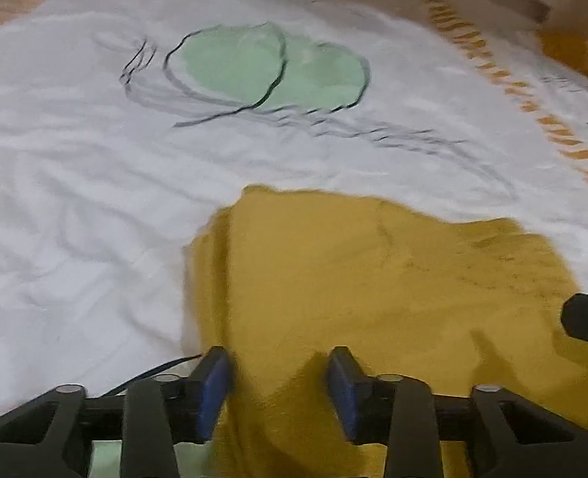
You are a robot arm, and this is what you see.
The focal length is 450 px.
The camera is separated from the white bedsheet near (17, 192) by 233 mm.
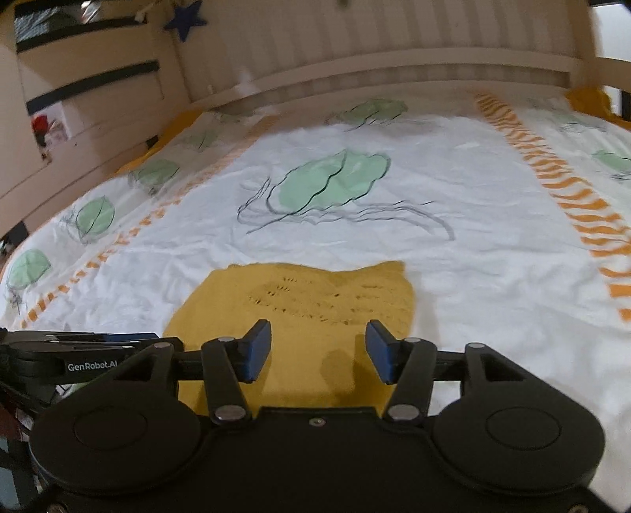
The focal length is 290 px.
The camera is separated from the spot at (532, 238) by 251 mm.
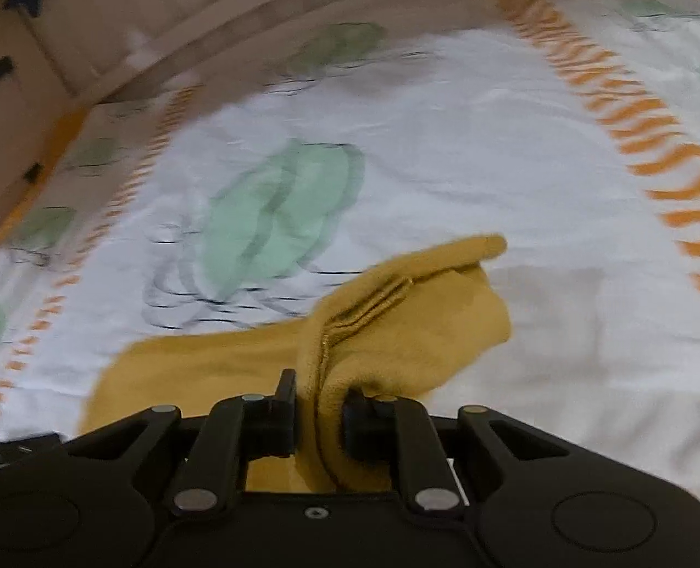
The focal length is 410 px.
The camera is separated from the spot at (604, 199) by 264 mm.
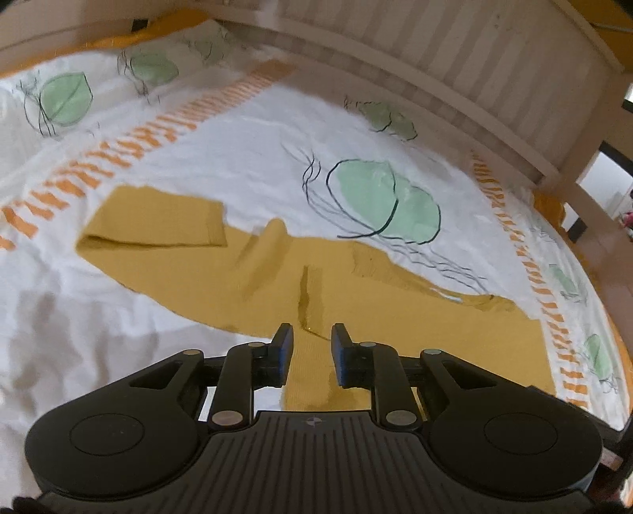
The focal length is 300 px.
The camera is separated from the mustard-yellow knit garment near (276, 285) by 284 mm.
